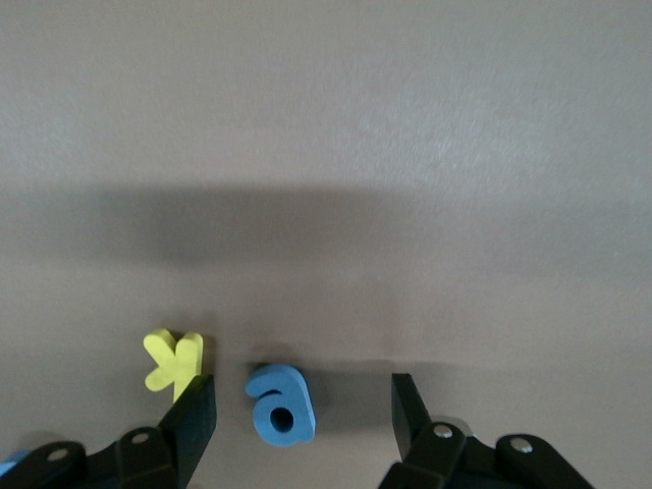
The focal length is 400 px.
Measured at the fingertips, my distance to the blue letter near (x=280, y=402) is 10 mm.
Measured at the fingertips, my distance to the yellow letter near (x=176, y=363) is 52 mm.
